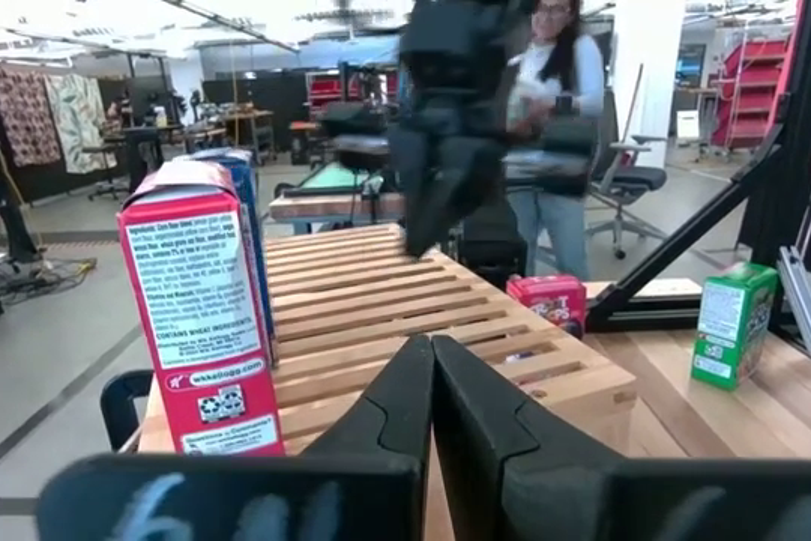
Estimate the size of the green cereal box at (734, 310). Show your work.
Real size ≈ 13.4 cm
Endpoints: (718, 385), (745, 263)
Size in the image = √((745 − 718)² + (385 − 263)²) = 125 px
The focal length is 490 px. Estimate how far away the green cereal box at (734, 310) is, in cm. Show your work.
Depth = focal length × real size ÷ size in the image = 490 × 13.4 ÷ 125 = 52.5 cm
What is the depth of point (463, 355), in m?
0.094
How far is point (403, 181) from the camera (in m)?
0.297
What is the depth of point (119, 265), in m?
3.939
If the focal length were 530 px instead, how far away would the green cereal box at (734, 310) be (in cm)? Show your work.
Depth = focal length × real size ÷ size in the image = 530 × 13.4 ÷ 125 = 56.8 cm
